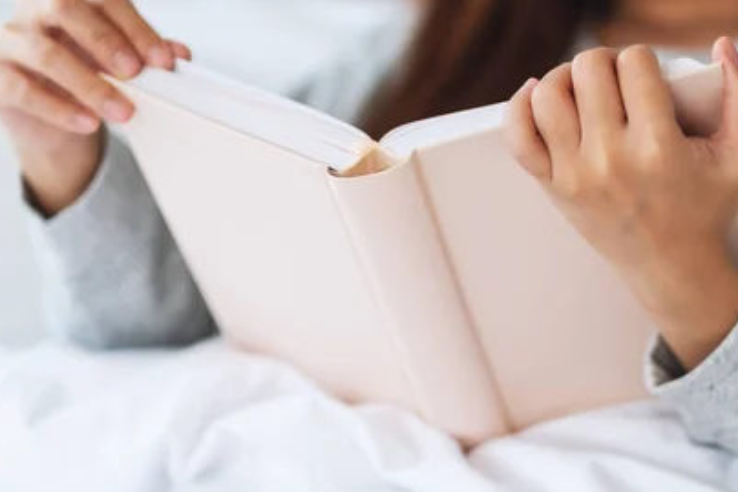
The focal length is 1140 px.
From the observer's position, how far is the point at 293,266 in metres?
0.62

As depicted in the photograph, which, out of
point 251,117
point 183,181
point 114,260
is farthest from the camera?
point 114,260

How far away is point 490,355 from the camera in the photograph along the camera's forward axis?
0.59 metres

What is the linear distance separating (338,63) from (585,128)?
470mm

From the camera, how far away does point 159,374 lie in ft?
2.25

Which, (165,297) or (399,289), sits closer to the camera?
(399,289)

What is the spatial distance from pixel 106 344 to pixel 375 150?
35 cm

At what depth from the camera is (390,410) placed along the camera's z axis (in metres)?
0.63

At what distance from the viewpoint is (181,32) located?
3.47 ft

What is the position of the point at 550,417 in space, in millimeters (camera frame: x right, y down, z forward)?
(101, 96, 634)

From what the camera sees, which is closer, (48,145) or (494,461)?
(494,461)

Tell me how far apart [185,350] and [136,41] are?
0.74ft

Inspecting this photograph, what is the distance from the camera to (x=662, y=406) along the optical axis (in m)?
0.62

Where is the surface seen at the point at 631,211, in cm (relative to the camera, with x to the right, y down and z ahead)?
(11, -1, 48)

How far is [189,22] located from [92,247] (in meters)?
0.38

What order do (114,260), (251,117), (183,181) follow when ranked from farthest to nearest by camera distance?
(114,260)
(183,181)
(251,117)

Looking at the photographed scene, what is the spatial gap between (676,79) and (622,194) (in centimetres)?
5

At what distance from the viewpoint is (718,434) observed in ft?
1.86

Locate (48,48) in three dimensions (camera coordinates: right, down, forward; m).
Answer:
(-0.18, -0.11, 0.64)

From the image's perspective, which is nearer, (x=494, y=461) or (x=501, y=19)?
(x=494, y=461)

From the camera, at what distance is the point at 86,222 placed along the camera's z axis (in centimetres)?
74

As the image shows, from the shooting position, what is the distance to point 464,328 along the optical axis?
0.58 meters

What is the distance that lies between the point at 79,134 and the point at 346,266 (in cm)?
23
